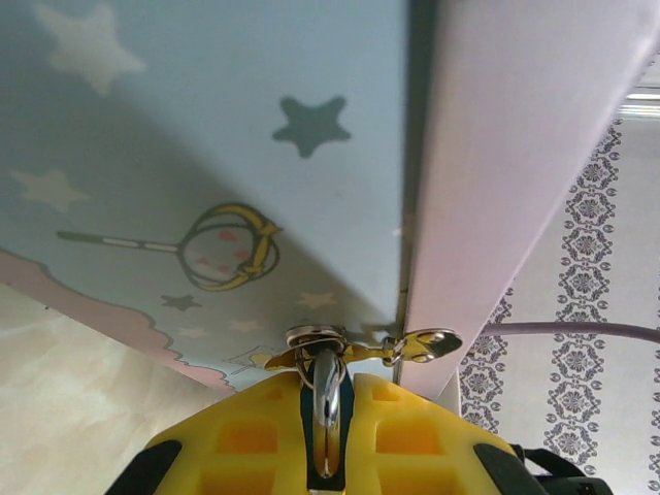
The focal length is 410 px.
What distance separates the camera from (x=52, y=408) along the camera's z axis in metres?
0.110

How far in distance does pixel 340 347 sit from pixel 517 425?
0.648 metres

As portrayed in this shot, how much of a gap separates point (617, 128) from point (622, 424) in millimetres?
455

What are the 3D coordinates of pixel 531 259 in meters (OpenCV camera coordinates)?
(0.332, 0.013, 0.643)

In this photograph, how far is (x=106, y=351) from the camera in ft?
0.419

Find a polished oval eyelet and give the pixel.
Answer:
(433, 342)

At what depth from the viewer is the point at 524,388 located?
0.613m

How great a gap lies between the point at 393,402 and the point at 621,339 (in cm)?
68.0

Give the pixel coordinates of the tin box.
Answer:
(206, 124)

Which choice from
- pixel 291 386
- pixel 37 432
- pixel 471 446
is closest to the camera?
pixel 471 446

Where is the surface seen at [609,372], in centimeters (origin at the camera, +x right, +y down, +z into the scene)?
(42.3, 18.0, 59.1)

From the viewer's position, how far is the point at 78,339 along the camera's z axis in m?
0.116

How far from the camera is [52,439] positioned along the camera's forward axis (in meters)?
0.112

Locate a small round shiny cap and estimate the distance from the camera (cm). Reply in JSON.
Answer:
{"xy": [315, 333], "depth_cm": 7.6}

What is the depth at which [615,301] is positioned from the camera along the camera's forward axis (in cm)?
60.6

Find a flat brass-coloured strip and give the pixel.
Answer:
(273, 359)

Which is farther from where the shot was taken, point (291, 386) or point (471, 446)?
point (291, 386)

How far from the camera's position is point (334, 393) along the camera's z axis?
0.222ft

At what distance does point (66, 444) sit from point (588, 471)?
698 mm

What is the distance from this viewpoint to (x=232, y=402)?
7.7 centimetres

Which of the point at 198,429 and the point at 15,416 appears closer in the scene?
the point at 198,429
